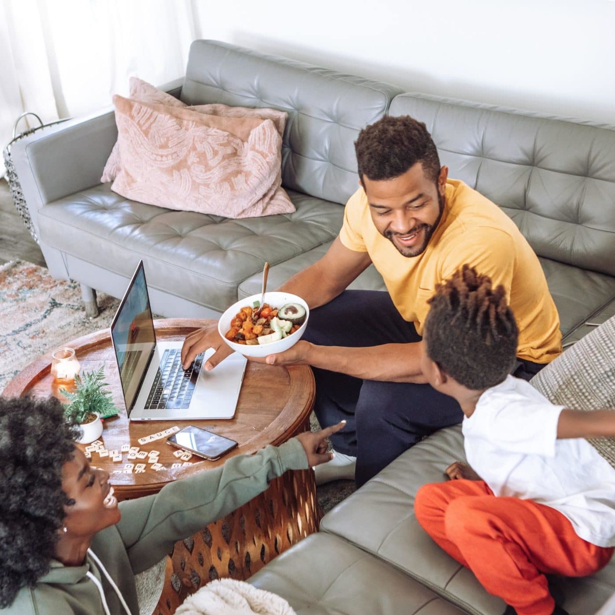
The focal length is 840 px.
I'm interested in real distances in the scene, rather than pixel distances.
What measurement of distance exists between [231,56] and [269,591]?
7.89 ft

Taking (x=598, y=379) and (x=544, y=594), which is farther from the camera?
(x=598, y=379)

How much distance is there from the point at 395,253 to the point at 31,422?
105 centimetres

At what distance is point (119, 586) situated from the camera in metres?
1.61

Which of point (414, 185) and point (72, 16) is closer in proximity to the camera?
point (414, 185)

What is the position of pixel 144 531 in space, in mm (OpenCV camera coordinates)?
(-326, 448, 1677)

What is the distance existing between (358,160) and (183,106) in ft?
5.22

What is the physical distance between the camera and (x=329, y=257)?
7.73ft

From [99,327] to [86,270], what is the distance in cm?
23

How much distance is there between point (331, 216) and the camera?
3.06 m

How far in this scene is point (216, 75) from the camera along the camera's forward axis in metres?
3.41

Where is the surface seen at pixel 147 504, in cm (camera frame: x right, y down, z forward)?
(-32, 40, 169)

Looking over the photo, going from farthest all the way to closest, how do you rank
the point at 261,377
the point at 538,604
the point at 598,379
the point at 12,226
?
the point at 12,226
the point at 261,377
the point at 598,379
the point at 538,604

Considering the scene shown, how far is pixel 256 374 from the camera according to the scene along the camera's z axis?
2.15m

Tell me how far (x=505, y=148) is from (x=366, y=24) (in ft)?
3.34

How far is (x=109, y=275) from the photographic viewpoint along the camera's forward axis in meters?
3.11

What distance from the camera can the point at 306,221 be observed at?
120 inches

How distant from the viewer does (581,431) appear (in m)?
1.39

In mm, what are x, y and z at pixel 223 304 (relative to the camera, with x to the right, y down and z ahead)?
(-276, -11, 2758)

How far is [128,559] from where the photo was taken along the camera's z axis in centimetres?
167

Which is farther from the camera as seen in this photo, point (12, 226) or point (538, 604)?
point (12, 226)

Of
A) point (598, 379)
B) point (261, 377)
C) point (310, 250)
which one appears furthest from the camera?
point (310, 250)

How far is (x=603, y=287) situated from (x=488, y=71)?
3.32 ft
